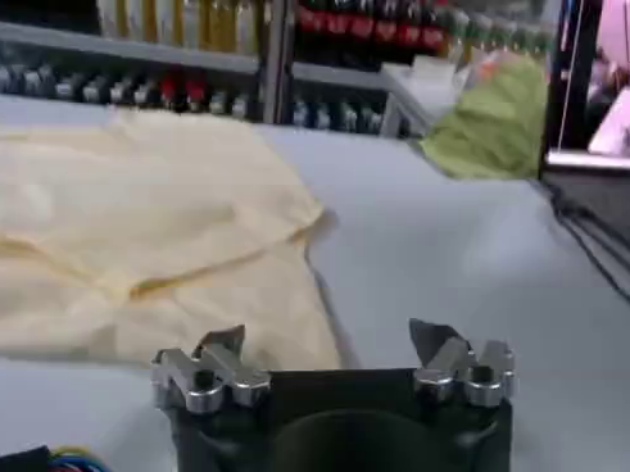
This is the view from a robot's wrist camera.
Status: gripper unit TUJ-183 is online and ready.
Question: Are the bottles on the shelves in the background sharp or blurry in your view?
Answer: They are blurry.

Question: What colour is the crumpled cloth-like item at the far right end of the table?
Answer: It is a yellowish green.

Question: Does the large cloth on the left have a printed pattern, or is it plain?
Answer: It looks plain, with no printed pattern visible.

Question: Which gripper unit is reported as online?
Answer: The gripper unit reported as online is TUJ-183.

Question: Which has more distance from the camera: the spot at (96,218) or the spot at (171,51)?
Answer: The spot at (171,51).

